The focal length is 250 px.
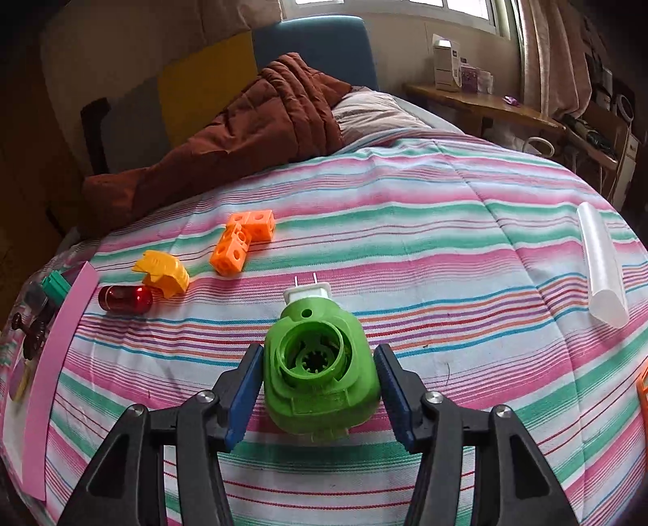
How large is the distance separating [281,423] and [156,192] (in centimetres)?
35.0

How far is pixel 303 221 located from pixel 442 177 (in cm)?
16.4

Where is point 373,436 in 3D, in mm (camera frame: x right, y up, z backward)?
(26, -74, -102)

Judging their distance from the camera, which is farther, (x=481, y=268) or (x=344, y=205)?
(x=344, y=205)

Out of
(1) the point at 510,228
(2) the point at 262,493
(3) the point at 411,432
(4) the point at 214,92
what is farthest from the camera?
(4) the point at 214,92

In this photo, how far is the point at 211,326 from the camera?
0.531 feet

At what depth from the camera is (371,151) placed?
0.30 metres

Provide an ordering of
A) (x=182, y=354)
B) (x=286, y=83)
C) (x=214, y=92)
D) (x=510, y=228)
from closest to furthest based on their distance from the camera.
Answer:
(x=182, y=354)
(x=510, y=228)
(x=286, y=83)
(x=214, y=92)

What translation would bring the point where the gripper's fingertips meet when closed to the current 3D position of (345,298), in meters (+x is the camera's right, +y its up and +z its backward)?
(0.016, 0.026, -0.030)

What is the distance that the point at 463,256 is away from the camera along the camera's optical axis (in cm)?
16.3

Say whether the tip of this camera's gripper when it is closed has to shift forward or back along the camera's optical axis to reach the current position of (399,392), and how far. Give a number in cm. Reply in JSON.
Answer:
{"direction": "back", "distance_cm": 4.8}

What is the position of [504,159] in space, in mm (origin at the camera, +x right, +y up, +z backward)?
(278, 184, -259)

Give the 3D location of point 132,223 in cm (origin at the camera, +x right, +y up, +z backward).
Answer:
(-29.3, 9.4, -30.4)

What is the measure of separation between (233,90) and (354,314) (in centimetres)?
83.9

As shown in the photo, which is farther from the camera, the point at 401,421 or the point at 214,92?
the point at 214,92

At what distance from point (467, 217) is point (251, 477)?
0.25 metres

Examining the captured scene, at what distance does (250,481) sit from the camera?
0.302 feet

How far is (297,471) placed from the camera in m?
0.10

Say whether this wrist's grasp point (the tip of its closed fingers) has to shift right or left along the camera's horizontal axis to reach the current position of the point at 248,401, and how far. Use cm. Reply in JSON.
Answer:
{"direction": "left", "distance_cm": 2.8}

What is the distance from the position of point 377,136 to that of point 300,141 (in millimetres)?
116

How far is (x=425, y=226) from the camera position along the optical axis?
18.9 centimetres

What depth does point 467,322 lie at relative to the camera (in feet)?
0.43

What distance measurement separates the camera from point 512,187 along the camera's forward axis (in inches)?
8.36

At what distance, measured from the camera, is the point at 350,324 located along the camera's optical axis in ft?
0.35

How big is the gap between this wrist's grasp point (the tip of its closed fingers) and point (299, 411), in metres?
0.05

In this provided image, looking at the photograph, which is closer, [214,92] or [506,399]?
[506,399]

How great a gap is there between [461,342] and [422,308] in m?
0.03
